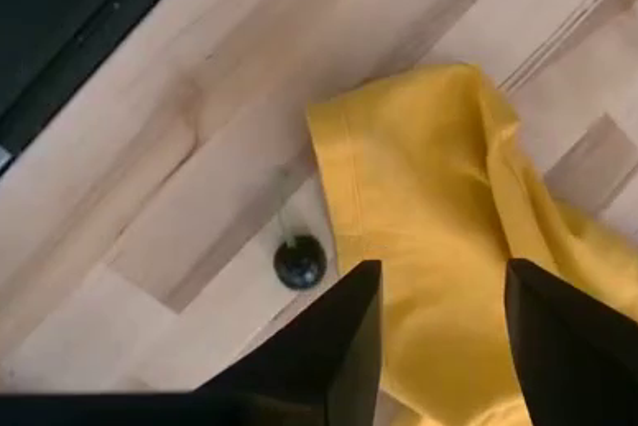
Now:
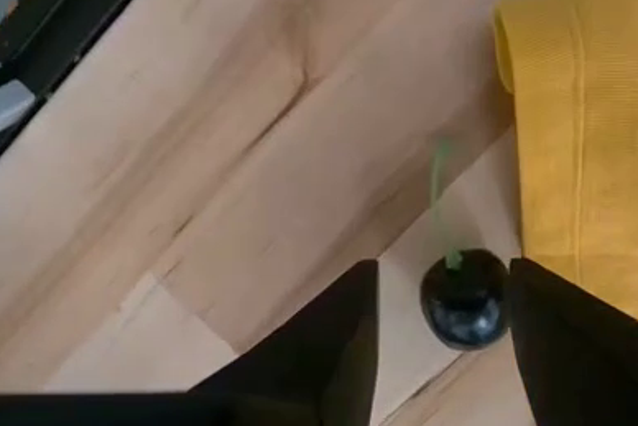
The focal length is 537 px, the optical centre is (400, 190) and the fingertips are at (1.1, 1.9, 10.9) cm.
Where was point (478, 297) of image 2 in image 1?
[305, 261]
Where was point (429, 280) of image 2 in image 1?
[278, 254]
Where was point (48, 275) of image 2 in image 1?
[28, 267]
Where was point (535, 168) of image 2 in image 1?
[333, 193]
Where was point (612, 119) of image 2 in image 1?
[371, 168]
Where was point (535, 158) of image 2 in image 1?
[332, 188]
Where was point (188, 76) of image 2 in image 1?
[119, 140]
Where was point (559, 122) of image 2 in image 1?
[344, 170]
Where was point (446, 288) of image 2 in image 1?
[287, 257]
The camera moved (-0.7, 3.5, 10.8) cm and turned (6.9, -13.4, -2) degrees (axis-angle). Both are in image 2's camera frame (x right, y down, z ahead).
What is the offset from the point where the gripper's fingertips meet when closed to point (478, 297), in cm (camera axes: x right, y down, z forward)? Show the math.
Same point in image 1: (305, 261)
Lens distortion: small
Corrected for the turn = (305, 261) rotated by (-6.9, 13.4, 2) degrees = (427, 326)
Disparity in x = 427 - 478 = -51 px
Pixels from centre = 427 - 400 = 27 px
Depth = (focal length · move right - pixels from centre · move ahead) / disparity = (537 · (-0.7) - 27 · 10.8) / (-51) = (-375.9 - 291.6) / (-51) = -667.5 / (-51) = 13.1 cm
Right of the camera = (x - centre x) · depth / focal length = (478 - 400) · 13.1 / 537 = 1.9 cm
Down from the camera = (y - centre y) · depth / focal length = (297 - 190) · 13.1 / 537 = 2.6 cm
Offset = (right, down, depth) - fingertips = (1.9, 2.6, 13.1) - (1.1, 1.9, 10.9) = (0.8, 0.7, 2.2) cm
If I closed now, would that point be between the fingertips? no
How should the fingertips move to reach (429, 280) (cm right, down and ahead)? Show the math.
Same point in image 1: (278, 254)
Lens distortion: small
Corrected for the turn = (278, 254) rotated by (-6.9, 13.4, 2) degrees = (401, 316)
Disparity in y = 316 - 280 = 36 px
Pixels from centre = 316 - 190 = 126 px
Depth = (focal length · move down - pixels from centre · move ahead) / disparity = (537 · 3.5 - 126 · 10.8) / 36 = (1879.5 - 1360.8) / 36 = 518.7 / 36 = 14.4 cm
Right of the camera = (x - centre x) · depth / focal length = (429 - 400) · 14.4 / 537 = 0.8 cm
Down from the camera = (y - centre y) · depth / focal length = (280 - 190) · 14.4 / 537 = 2.4 cm
Offset = (right, down, depth) - fingertips = (0.8, 2.4, 14.4) - (1.1, 1.9, 10.9) = (-0.3, 0.5, 3.5) cm
If I closed now, would that point be between the fingertips? no
